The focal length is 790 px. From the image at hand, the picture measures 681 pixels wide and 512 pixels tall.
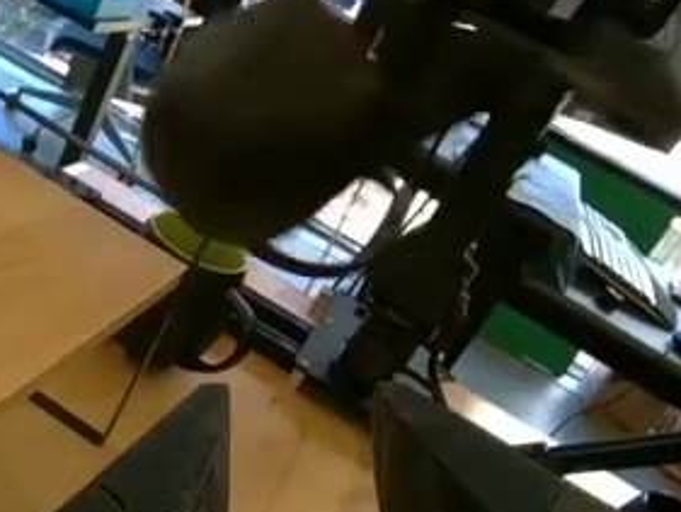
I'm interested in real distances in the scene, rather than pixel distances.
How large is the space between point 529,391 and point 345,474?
7.815 ft

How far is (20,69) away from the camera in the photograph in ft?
10.914

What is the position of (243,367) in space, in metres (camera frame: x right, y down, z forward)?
(-0.088, 0.100, 0.697)

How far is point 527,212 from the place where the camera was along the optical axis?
118.9 centimetres

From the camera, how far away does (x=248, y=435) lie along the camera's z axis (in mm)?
615

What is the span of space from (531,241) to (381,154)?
2.915 ft

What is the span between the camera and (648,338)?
3.910 ft

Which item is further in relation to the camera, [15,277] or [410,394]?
[15,277]

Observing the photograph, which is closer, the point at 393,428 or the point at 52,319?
the point at 393,428

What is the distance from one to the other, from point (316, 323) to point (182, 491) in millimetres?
719

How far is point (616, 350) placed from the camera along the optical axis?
1163mm

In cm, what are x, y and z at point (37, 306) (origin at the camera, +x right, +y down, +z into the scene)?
(-14.3, 2.4, 35.5)

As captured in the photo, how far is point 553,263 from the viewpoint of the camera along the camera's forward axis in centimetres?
122.2

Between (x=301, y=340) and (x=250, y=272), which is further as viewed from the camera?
(x=250, y=272)

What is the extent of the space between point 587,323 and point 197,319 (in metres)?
0.731

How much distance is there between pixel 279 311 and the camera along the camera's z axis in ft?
2.568

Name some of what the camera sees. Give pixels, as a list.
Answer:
- held mug (267, 107)

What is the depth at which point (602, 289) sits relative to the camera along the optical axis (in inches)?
50.43
